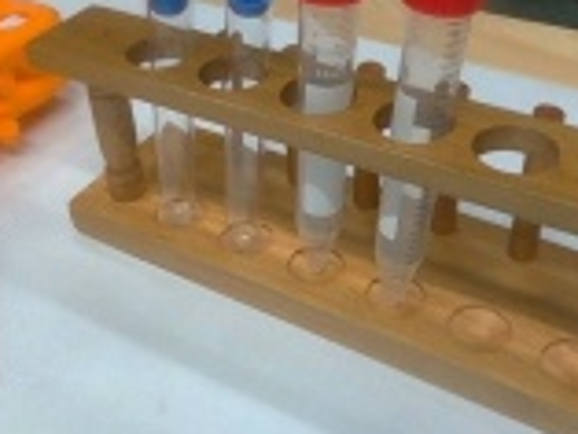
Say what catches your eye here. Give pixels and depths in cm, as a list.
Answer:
- wooden rack (406, 222): 23.9 cm

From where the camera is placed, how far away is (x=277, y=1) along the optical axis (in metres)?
0.520

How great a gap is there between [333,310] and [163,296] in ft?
0.219

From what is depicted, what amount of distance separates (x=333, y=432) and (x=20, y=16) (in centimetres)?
24.8

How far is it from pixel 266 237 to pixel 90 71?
0.282 ft

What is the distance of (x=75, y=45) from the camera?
266mm

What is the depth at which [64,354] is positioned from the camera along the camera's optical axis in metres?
0.277

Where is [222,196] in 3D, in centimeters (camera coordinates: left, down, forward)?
(2.6, -0.8, 31.3)

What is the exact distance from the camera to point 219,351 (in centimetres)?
27.4

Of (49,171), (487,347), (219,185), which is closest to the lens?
(487,347)

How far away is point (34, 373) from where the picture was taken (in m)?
0.271

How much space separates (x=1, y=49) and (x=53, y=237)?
0.090 metres

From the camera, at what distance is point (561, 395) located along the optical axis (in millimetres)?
236

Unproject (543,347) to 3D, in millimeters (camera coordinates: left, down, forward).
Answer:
(-79, 40, 249)

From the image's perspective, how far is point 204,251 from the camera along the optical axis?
291mm

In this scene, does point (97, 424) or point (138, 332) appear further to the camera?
point (138, 332)

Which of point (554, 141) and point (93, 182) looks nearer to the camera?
point (554, 141)

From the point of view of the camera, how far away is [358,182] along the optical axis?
0.300 meters
